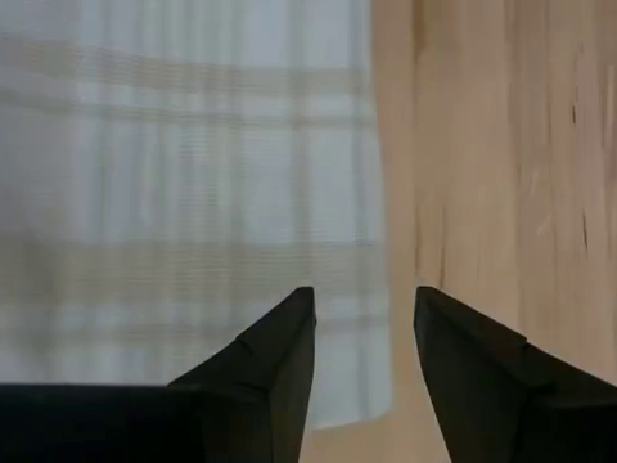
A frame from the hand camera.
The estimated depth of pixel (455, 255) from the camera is 0.177 metres.
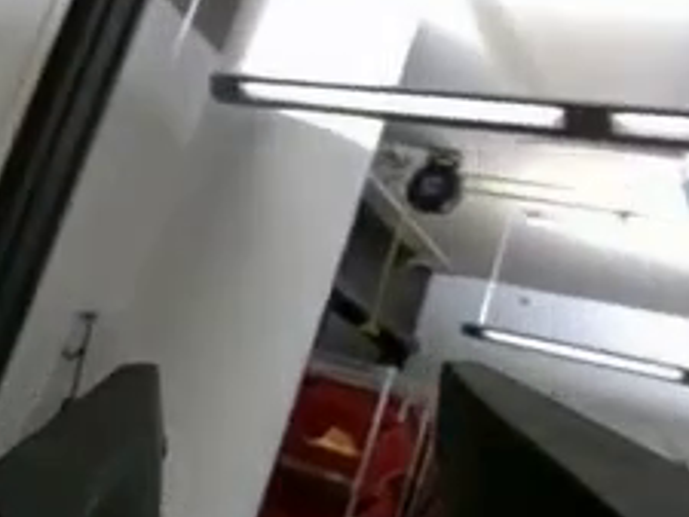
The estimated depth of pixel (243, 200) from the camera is 3.530 metres.
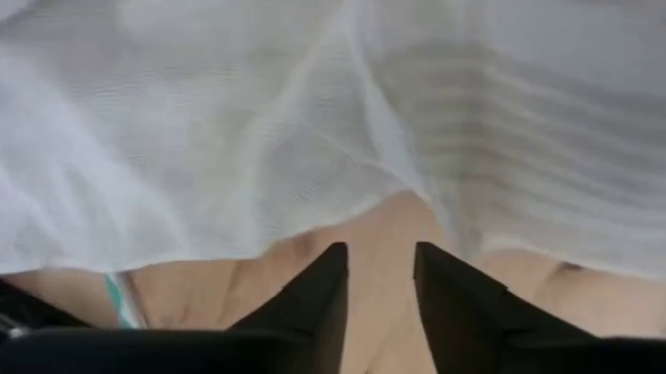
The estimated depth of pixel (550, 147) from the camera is 0.131 metres.
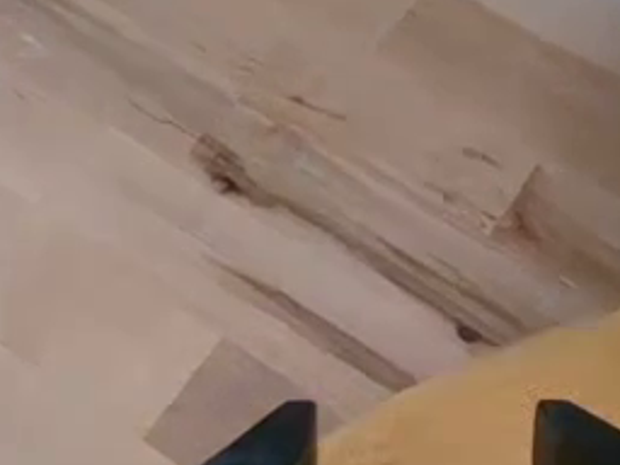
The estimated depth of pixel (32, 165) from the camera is 0.309 metres.
